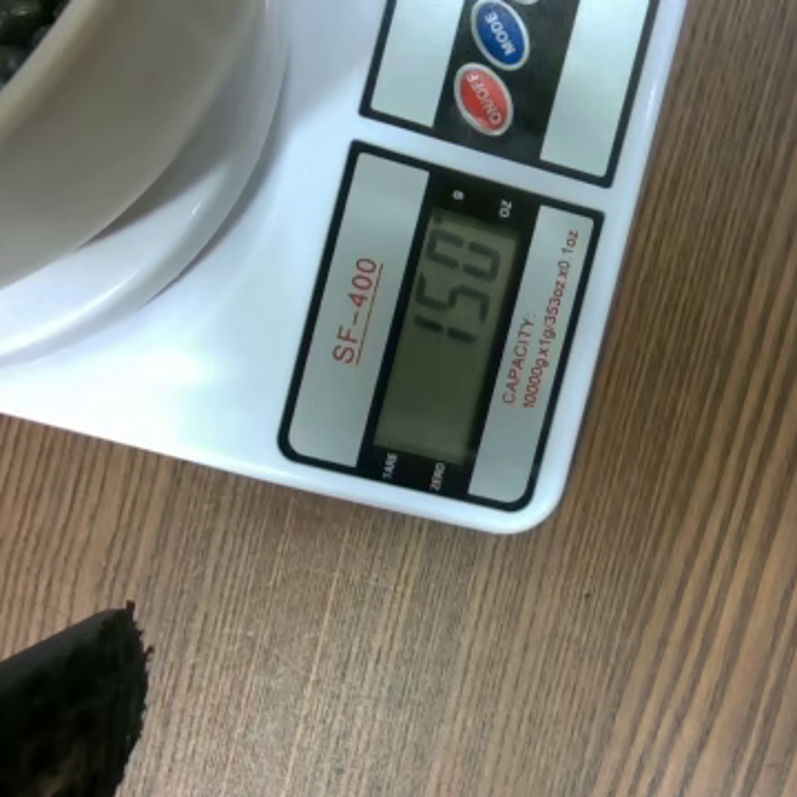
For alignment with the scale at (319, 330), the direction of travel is left.
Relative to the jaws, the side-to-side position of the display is 1.0 cm left.
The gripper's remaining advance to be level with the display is 7.2 cm.
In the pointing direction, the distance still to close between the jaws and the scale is 7.1 cm.
